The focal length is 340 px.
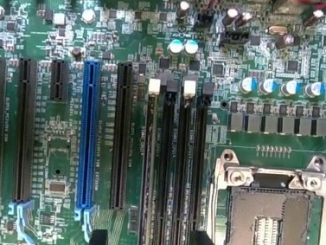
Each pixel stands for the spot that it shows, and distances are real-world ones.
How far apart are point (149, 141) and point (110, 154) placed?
2.6 centimetres

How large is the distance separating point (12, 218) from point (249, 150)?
0.520 feet

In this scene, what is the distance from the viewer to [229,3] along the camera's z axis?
22.2 cm

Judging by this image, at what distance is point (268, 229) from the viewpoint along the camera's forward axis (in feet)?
0.719

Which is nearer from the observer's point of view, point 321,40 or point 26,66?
point 26,66

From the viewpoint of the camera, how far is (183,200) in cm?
21.5

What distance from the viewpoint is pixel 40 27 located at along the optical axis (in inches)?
8.39

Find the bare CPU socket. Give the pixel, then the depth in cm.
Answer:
(270, 226), 21.9 cm

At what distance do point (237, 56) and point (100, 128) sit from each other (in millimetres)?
97

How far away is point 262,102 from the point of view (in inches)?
8.75

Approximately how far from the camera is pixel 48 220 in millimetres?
210

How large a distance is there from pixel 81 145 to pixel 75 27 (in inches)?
2.98

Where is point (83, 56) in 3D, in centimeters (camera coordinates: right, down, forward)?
(-5.1, -4.2, 21.5)

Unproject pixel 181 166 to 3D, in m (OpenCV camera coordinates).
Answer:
(0.011, 0.028, 0.215)

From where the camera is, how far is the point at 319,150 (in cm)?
22.4

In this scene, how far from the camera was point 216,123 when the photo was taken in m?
0.220
